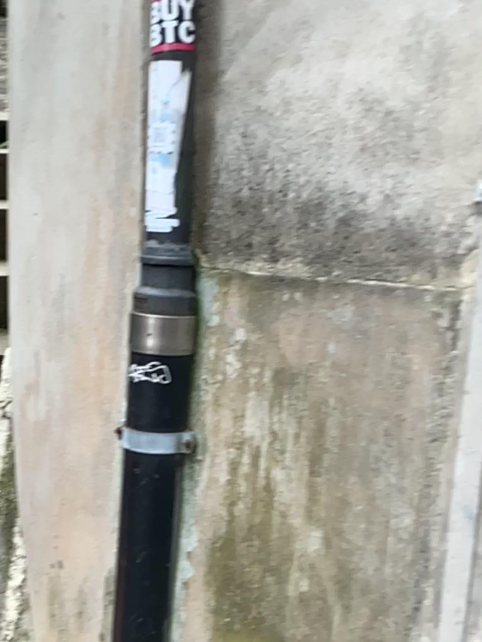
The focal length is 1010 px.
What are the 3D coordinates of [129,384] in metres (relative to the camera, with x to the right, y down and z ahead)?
(-0.19, 0.11, 1.69)

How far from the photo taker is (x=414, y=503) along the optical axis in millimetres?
1498

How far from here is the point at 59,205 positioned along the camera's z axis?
1893 millimetres

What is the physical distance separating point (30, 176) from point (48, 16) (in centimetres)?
30

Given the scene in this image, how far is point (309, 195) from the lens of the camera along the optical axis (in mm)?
1619

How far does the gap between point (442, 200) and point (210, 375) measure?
481mm

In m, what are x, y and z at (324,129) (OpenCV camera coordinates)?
(0.13, -0.30, 1.61)

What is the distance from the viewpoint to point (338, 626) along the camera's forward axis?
5.15ft

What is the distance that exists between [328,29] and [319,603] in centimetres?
90

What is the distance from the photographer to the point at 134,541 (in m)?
1.72

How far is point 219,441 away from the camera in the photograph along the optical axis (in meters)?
1.69

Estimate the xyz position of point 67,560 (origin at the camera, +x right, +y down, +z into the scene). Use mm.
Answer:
(-325, 451, 1865)

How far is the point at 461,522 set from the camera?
1457 millimetres

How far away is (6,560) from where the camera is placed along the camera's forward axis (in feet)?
7.32

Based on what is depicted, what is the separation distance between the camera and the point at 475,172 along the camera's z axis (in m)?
1.47

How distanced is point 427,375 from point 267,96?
21.1 inches
